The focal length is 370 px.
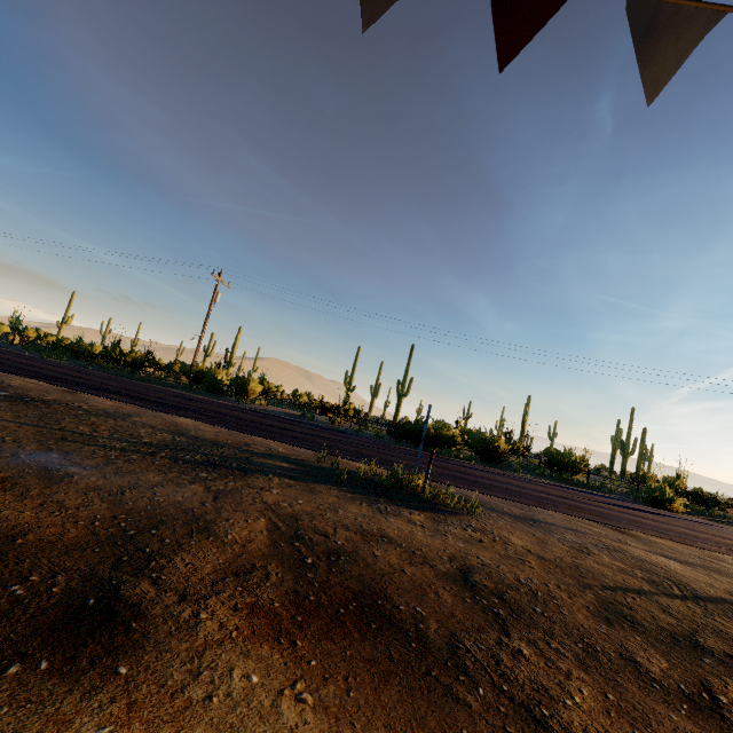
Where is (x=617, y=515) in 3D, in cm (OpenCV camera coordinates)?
(721, 429, 1052)

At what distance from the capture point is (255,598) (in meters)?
2.71

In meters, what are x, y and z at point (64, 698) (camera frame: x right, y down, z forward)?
(-1.36, 1.50, 1.66)

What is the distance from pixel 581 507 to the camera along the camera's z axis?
1041cm

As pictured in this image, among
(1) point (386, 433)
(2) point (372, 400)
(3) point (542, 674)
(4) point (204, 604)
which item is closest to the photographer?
(4) point (204, 604)

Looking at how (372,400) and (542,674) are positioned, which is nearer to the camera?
(542,674)

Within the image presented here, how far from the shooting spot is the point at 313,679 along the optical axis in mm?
2092

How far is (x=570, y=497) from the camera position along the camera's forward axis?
12477mm

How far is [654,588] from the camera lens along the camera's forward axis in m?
5.12

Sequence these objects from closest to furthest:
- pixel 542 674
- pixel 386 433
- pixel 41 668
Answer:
pixel 41 668
pixel 542 674
pixel 386 433

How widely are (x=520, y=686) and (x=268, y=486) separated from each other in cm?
400

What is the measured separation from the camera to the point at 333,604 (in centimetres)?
291

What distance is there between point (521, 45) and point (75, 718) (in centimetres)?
323

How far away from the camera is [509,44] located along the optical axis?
1.32m

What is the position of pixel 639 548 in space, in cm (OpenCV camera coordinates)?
(537, 357, 721)

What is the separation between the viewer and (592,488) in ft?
64.1

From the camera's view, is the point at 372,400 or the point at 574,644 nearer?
the point at 574,644

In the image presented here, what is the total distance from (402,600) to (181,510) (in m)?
2.48

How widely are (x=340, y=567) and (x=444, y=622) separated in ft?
3.43

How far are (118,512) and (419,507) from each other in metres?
4.45

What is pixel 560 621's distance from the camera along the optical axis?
349 centimetres

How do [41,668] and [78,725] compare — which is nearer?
[78,725]

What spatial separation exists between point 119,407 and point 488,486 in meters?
10.1
